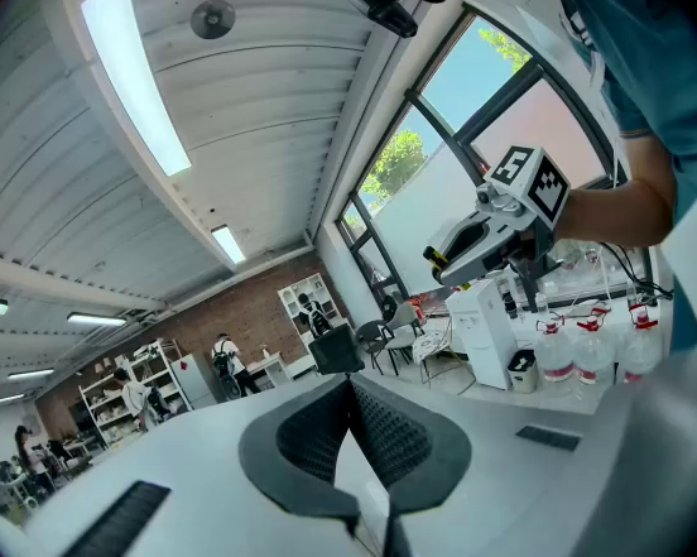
<question>what is distance between the surface at 269,111 and the surface at 262,336
Give it in metres.</question>
<answer>Approx. 4.22 metres.</answer>
<question>Please compute the straight-line distance between the surface at 259,171 and the surface at 385,278. Give it in metres.</question>
<answer>Approx. 2.70 metres.</answer>
<question>If I'm looking through this camera, how far away is the surface at 269,111? Give it in metres.</question>
<answer>Approx. 1.37 metres.</answer>
<question>I need to know: is the surface at 256,369 over 5 metres from the camera? (yes/no)</question>
<answer>No.</answer>
